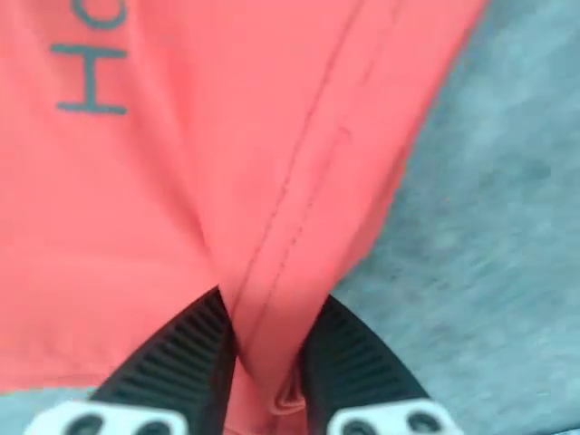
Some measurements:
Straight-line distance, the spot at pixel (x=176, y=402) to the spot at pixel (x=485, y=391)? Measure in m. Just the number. 0.146
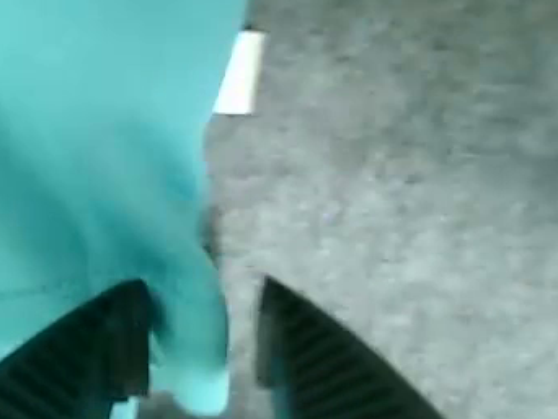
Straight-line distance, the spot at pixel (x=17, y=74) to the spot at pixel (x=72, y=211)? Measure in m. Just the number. 0.025
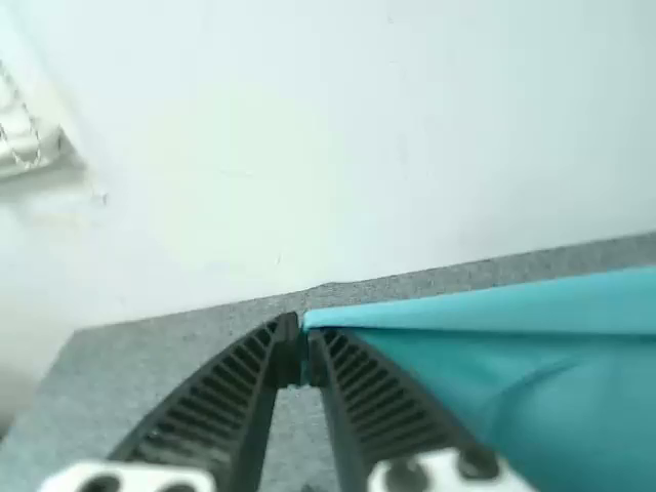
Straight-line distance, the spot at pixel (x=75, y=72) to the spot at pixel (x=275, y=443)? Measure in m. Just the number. 0.420
